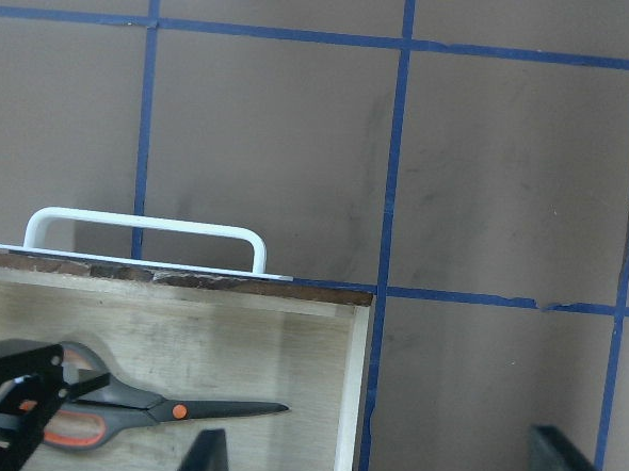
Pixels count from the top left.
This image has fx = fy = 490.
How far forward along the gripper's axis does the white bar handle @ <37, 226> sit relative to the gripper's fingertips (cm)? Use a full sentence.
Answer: The forward distance from the fingertips along the gripper's axis to the white bar handle @ <37, 226> is 19.2 cm.
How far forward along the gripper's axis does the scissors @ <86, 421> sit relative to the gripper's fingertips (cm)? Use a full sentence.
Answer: The forward distance from the fingertips along the gripper's axis to the scissors @ <86, 421> is 20.4 cm.
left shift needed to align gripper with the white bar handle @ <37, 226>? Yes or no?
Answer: yes
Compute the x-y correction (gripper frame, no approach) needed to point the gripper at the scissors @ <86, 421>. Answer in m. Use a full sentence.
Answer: It's 0.201 m left and 0.085 m down in the gripper's frame.
